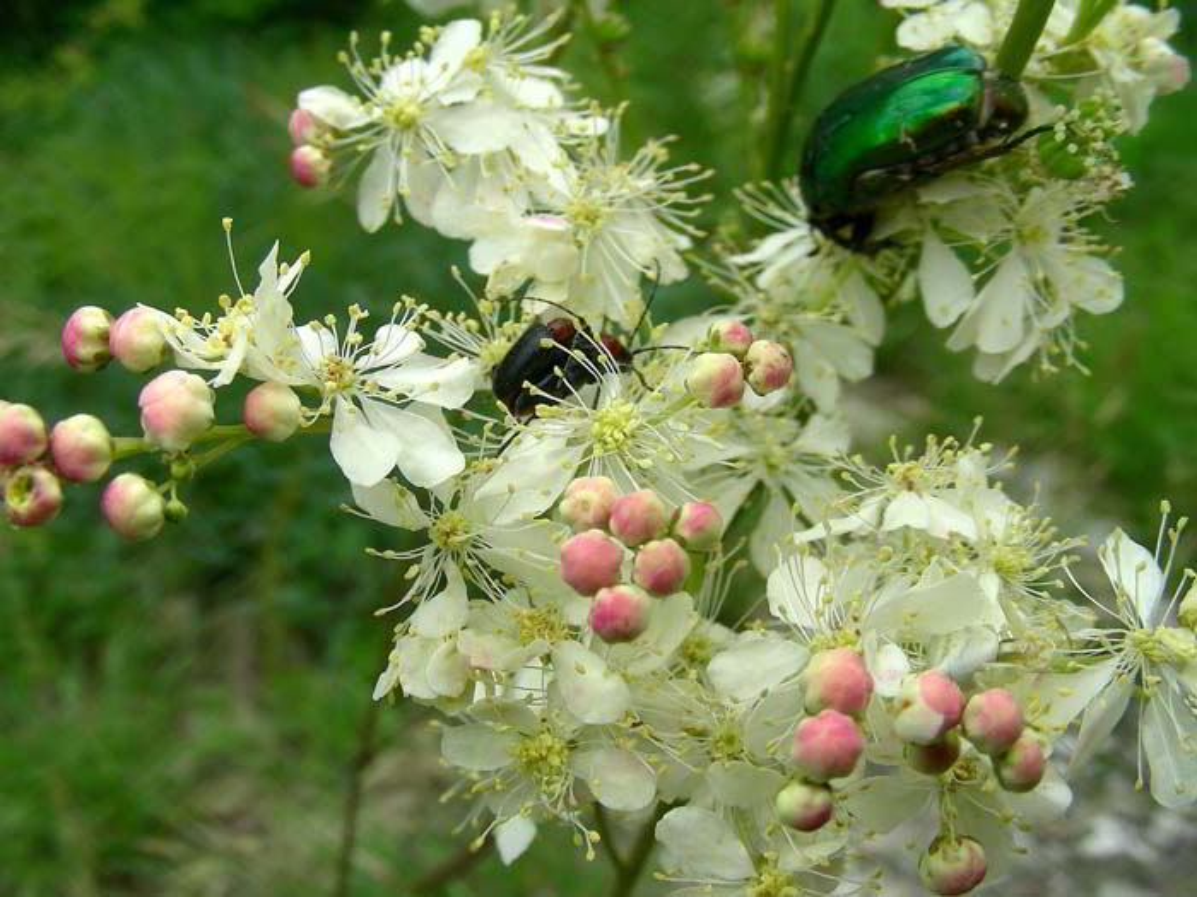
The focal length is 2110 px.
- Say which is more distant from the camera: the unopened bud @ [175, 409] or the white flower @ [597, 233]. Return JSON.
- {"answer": "white flower"}
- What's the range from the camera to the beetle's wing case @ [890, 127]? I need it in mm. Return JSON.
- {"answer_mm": 136}
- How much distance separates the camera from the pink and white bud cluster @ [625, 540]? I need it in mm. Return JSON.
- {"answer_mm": 118}
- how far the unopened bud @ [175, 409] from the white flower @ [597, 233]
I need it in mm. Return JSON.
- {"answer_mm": 37}
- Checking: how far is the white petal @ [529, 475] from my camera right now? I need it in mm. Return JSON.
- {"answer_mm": 126}
